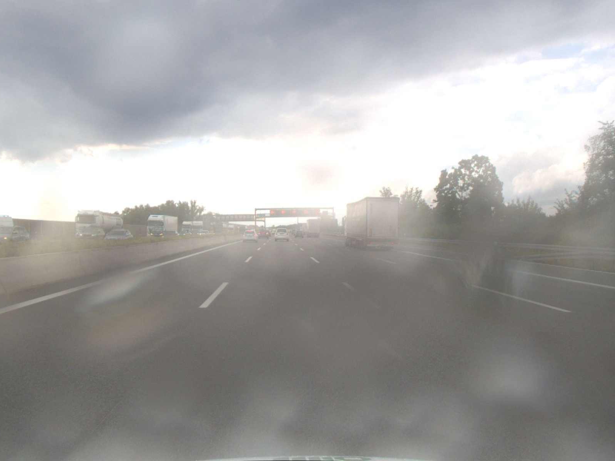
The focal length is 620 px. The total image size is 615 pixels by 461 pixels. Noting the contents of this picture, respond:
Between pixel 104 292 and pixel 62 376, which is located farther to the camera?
pixel 104 292

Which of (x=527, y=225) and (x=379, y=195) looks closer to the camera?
(x=379, y=195)

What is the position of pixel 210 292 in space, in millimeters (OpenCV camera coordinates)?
(-2362, 1447, 15119)

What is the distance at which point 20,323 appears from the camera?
32.8 feet

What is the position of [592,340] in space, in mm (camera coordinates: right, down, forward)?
(4011, 1476, 8879)

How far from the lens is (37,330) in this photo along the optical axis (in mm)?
9301

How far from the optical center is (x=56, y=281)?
17.3 metres

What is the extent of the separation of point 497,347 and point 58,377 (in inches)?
211

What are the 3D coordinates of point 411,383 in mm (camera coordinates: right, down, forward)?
(1039, 1463, 6252)

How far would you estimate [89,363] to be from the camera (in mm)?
7056

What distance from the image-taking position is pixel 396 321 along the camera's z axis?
34.7ft

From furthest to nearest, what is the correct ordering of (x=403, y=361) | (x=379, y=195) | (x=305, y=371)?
1. (x=379, y=195)
2. (x=403, y=361)
3. (x=305, y=371)

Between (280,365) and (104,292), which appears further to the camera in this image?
(104,292)

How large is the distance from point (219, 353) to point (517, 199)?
50712mm

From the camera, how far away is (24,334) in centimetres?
897

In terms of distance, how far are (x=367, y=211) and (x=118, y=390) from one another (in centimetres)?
4171

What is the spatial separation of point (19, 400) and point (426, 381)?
388cm

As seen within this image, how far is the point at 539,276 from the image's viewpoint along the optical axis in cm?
2138

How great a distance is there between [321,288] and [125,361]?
9593 mm

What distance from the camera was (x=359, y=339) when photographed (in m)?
8.78

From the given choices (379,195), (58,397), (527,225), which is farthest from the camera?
(527,225)

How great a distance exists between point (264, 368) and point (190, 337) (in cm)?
234

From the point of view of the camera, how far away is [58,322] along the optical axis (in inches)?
397
